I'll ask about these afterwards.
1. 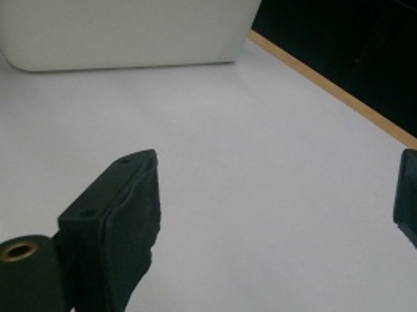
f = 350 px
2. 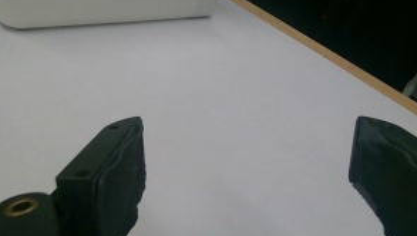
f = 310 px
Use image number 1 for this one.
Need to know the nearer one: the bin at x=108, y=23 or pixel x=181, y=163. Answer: Pixel x=181, y=163.
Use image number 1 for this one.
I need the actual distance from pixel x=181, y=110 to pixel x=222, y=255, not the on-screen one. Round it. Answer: Roughly 6 inches.
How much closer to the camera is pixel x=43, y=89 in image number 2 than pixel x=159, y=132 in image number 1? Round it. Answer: 2 inches.
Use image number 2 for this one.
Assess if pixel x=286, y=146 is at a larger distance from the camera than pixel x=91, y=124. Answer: Yes.
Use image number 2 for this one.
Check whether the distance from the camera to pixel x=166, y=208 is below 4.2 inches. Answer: No.
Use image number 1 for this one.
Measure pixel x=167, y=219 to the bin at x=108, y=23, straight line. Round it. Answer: Roughly 8 inches.
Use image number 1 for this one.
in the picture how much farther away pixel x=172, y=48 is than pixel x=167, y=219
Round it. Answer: Roughly 6 inches.
